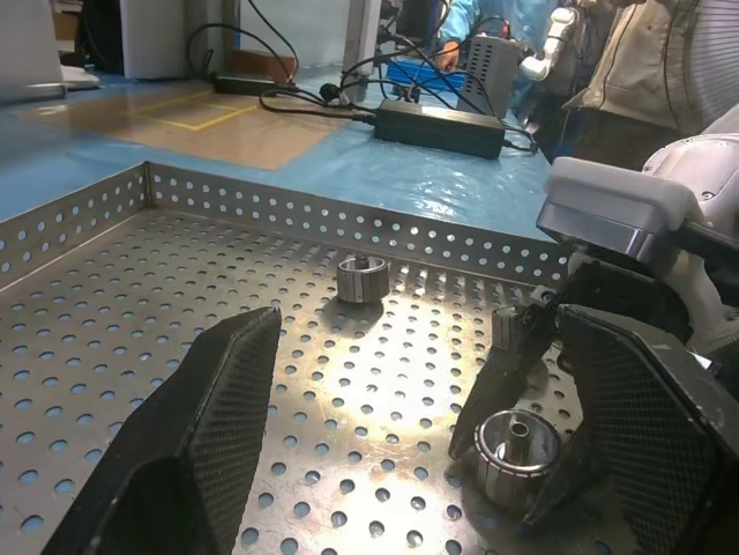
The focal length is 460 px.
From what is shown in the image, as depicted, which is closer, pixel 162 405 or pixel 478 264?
pixel 162 405

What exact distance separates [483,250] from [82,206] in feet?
0.975

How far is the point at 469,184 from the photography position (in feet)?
1.886

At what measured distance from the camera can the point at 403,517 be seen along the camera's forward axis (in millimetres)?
178

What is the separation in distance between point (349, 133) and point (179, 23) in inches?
17.38

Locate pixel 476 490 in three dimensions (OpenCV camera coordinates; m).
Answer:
(0.044, 0.092, 0.191)

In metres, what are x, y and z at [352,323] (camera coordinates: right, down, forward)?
(-0.012, 0.031, 0.288)

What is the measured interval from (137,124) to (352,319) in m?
0.491

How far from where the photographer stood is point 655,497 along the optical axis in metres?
0.069

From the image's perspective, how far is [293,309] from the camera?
0.296 m

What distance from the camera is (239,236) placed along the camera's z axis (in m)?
0.368

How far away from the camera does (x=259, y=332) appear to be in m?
0.090

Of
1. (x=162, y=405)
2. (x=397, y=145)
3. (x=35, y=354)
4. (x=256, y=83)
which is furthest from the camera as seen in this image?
(x=256, y=83)

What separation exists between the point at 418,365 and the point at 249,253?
16.3cm

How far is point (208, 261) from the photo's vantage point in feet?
1.076

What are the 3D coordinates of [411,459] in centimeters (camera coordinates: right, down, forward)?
(1.7, 8.3, 20.2)

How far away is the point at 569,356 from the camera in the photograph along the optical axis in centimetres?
9.9

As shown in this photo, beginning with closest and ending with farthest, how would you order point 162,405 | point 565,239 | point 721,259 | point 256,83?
point 162,405
point 721,259
point 565,239
point 256,83

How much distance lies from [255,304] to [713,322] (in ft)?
0.782

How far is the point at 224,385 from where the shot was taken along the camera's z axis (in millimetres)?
70

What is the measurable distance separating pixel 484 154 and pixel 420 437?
0.597 m

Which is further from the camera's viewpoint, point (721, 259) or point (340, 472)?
point (340, 472)

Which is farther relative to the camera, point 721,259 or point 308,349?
point 308,349
